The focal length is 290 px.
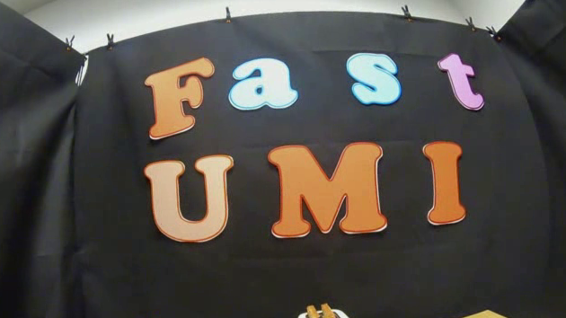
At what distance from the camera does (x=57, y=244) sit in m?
0.706

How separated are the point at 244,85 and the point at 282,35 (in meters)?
0.333

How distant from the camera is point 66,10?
1363 millimetres

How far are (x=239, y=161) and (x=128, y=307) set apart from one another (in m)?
0.690

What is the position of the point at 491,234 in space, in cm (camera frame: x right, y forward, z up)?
(78.5, 84.9, -27.2)

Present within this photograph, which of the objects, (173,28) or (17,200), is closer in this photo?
(17,200)

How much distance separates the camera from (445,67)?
108.3 cm

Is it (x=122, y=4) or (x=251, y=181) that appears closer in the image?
(x=251, y=181)

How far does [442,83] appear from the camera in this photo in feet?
3.440

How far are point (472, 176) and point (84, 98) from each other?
1.560 meters

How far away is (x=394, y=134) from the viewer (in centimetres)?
95.1

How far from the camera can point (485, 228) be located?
85.6cm

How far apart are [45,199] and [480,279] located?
1.559m

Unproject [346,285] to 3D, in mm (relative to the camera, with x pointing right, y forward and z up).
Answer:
(203, 795, -423)

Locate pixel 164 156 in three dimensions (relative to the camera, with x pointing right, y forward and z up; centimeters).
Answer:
(-39.4, 93.7, 1.7)

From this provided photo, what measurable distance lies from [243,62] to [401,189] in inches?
29.99

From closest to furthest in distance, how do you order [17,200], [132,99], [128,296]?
[17,200]
[128,296]
[132,99]

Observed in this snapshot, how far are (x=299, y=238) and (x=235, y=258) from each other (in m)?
0.204

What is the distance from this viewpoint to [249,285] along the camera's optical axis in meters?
0.801

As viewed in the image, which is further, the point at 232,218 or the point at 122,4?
the point at 122,4

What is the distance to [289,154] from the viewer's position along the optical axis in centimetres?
91.3

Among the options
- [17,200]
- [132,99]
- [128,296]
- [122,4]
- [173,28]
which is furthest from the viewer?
[122,4]

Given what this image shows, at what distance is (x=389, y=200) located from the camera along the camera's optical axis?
87.5 centimetres
